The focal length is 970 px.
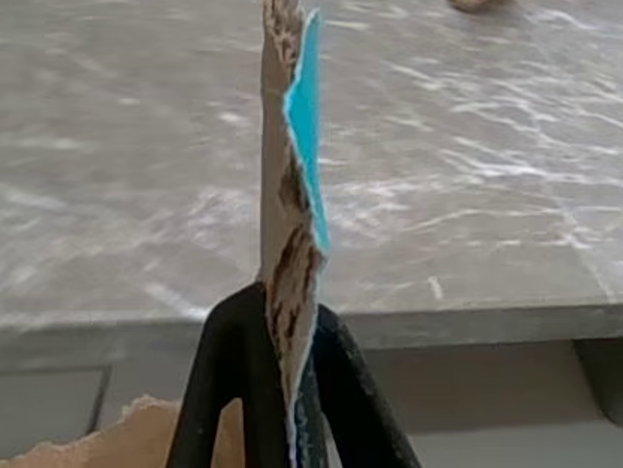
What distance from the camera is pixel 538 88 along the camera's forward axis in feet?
2.021

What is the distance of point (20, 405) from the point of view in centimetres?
57.2

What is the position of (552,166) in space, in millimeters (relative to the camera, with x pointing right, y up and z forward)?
(133, 36, 579)

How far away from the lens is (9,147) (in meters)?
0.480

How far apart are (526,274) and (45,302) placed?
0.248m

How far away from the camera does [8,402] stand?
1.848 ft

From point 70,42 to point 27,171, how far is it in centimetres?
9.7

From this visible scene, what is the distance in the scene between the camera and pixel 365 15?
616mm

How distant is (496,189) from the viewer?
556 millimetres

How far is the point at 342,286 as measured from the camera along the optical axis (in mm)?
485

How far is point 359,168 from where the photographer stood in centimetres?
53.7

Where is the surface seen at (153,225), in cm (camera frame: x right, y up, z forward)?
(-7.9, 0.4, 47.6)

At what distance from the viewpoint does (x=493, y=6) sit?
0.654 m

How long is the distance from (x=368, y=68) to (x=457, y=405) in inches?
19.26

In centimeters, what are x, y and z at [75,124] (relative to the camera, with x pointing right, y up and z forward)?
(-12.3, 5.6, 50.2)

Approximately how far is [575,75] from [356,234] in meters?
0.207
